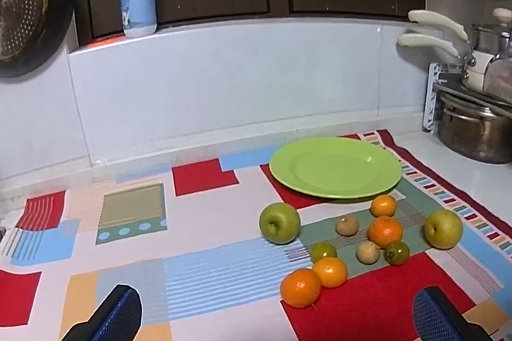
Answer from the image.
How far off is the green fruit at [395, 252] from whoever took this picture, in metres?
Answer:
around 0.348 m
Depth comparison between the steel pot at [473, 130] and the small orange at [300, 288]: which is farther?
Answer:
the steel pot
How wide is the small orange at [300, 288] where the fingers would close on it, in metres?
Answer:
around 0.040 m
